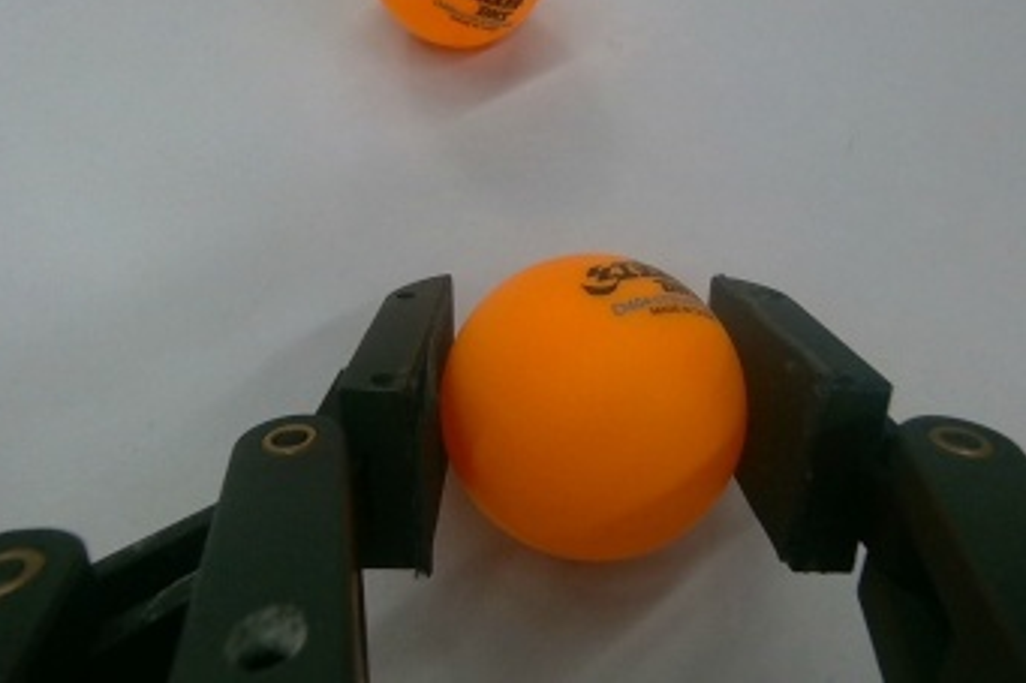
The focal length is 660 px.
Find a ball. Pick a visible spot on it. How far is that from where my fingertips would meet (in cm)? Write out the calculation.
Where the fingertips would meet: pixel (572, 333), depth ≈ 11.2 cm
Ball: pixel (591, 392), depth ≈ 6.4 cm
Ahead = object depth − fingertip depth = 6.4 − 11.2 = -4.8 cm
Right of the fingertips ≈ -0.2 cm
Down from the fingertips ≈ 0.5 cm
Total distance = √(ahead² + right² + down²) = √((-4.8)² + (-0.2)² + 0.5²) = 4.8 cm
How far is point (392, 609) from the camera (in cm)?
9.6
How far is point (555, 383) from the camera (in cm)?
6.5
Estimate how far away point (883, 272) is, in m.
0.127
